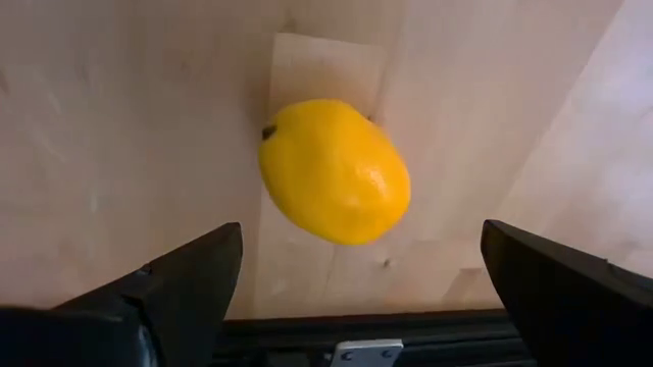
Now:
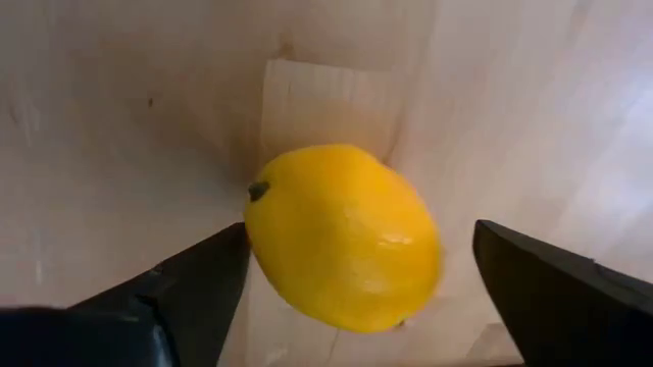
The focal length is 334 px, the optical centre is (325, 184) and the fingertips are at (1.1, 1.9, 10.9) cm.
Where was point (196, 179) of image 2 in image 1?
[220, 122]
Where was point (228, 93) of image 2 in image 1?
[245, 57]
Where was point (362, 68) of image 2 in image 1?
[352, 41]
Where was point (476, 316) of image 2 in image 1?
[451, 260]
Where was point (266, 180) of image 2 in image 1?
[275, 125]
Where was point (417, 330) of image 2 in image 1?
[400, 270]
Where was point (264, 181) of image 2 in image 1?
[273, 125]
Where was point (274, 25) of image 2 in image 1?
[282, 5]
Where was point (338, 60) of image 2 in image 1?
[333, 34]
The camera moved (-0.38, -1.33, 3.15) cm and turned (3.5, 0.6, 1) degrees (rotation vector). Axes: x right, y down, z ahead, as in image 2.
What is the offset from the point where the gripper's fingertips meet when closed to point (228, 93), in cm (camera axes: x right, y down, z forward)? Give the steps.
Same point in image 1: (245, 57)
Lens distortion: small
Corrected for the turn = (245, 57) rotated by (-3.5, -0.6, -1) degrees = (241, 81)
Disparity in x = 241 - 228 = 13 px
Pixels from centre = 241 - 325 = -84 px
Depth = (focal length * move right - pixels from centre * move ahead) / disparity = (334 * (-0.38) - (-84) * 3.15) / 13 = (-126.92 - (-264.6)) / 13 = 137.68 / 13 = 10.6 cm
Right of the camera = (x - centre x) * depth / focal length = (228 - 325) * 10.6 / 334 = -3.1 cm
Down from the camera = (y - centre y) * depth / focal length = (93 - 184) * 10.6 / 334 = -2.9 cm
From the fingertips = (right, down, depth) - fingertips = (-3.1, -2.9, 10.6) - (1.1, 1.9, 10.9) = (-4.2, -4.8, -0.3) cm
Between the fingers? no
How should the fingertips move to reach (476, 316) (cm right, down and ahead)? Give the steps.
Same point in image 1: (451, 260)
Lens distortion: small
Corrected for the turn = (451, 260) rotated by (-3.5, -0.6, -1) degrees = (450, 279)
Disparity in y = 279 - 316 = -37 px
Pixels from centre = 279 - 184 = 95 px
Depth = (focal length * move down - pixels from centre * move ahead) / disparity = (334 * (-1.33) - 95 * 3.15) / (-37) = (-444.22 - 299.25) / (-37) = -743.47 / (-37) = 20.1 cm
Right of the camera = (x - centre x) * depth / focal length = (476 - 325) * 20.1 / 334 = 9.1 cm
Down from the camera = (y - centre y) * depth / focal length = (316 - 184) * 20.1 / 334 = 7.9 cm
From the fingertips = (right, down, depth) - fingertips = (9.1, 7.9, 20.1) - (1.1, 1.9, 10.9) = (8.0, 6.0, 9.2) cm
Between the fingers? no
